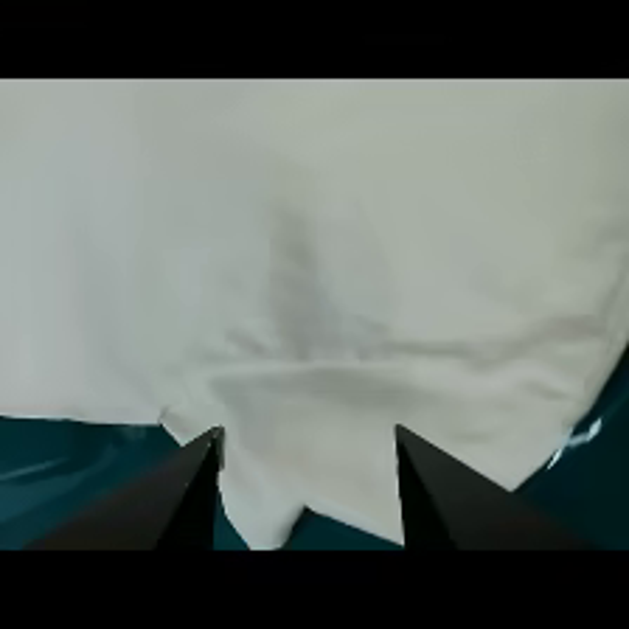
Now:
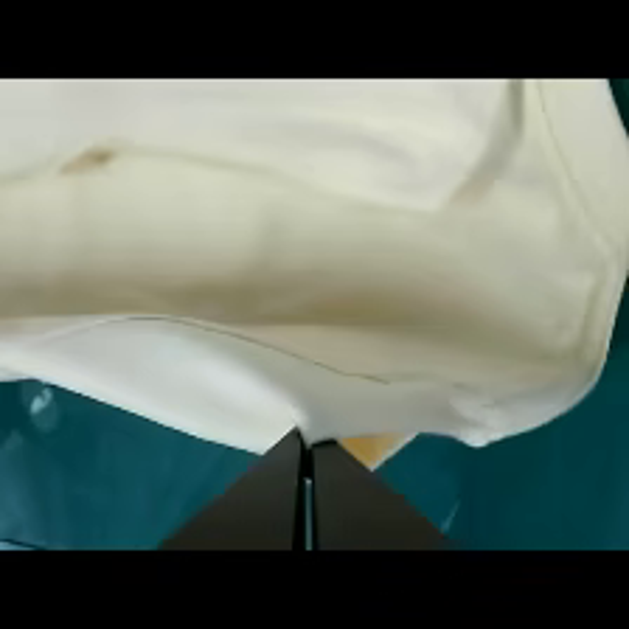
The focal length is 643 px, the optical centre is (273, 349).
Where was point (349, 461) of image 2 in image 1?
on the gripper
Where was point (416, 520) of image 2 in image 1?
on the gripper
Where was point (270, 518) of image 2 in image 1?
on the gripper
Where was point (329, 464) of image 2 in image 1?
on the gripper
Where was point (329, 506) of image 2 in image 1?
on the gripper
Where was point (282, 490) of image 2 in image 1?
on the gripper
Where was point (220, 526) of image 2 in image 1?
on the gripper
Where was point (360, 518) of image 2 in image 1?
on the gripper
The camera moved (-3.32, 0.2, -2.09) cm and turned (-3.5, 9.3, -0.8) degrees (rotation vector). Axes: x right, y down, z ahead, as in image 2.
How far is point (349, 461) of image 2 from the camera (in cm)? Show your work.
Match in image 1: it moves with the camera, so can't triangulate
Estimated depth: about 14.3 cm
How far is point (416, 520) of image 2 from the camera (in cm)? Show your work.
Match in image 1: it moves with the camera, so can't triangulate
Estimated depth: about 11.5 cm
